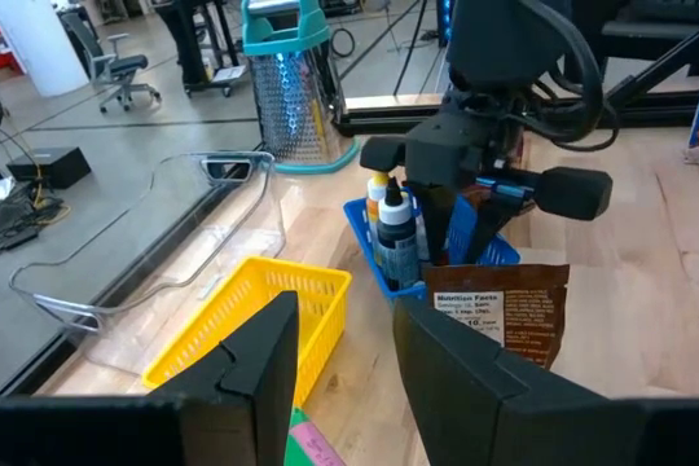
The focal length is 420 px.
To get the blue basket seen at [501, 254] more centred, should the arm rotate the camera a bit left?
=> no
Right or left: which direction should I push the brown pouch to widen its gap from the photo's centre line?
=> right
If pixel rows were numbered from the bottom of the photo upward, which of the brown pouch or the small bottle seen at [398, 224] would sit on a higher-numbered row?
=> the small bottle
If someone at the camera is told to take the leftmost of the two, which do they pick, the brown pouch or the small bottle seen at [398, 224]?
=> the small bottle
